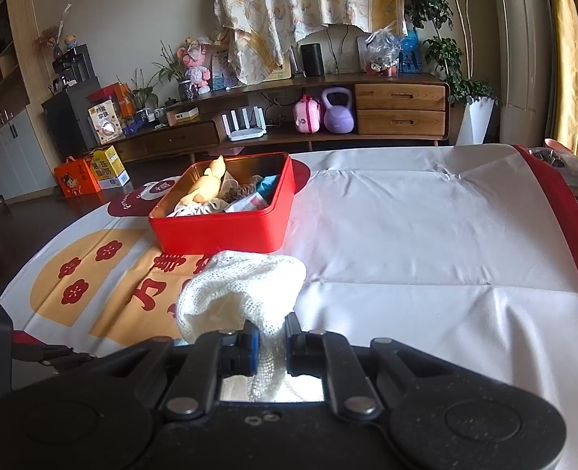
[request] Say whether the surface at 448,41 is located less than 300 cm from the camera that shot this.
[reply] yes
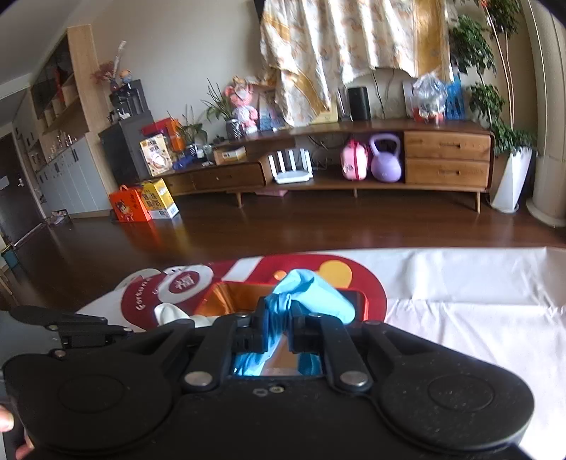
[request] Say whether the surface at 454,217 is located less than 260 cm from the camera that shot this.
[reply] yes
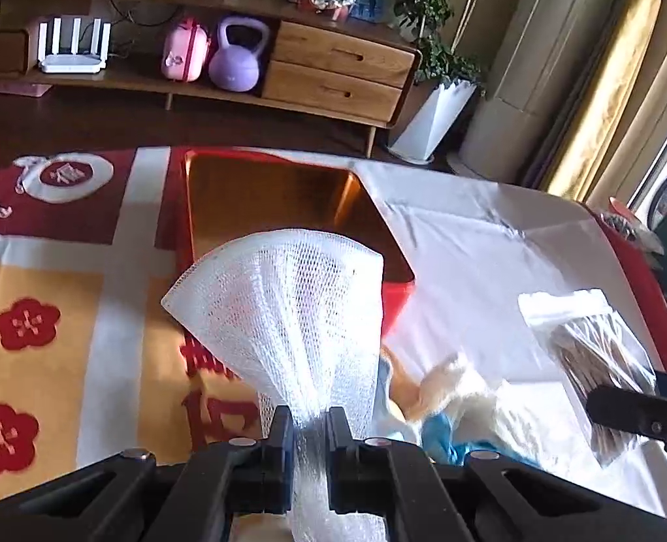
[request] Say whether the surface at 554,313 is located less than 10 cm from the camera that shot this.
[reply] no
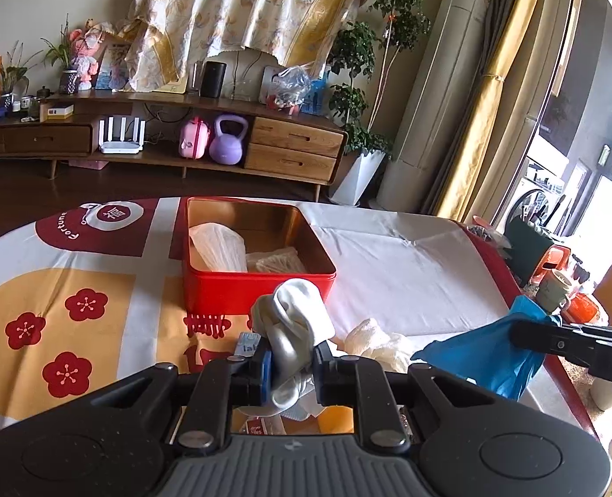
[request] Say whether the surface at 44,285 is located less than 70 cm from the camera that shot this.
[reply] yes
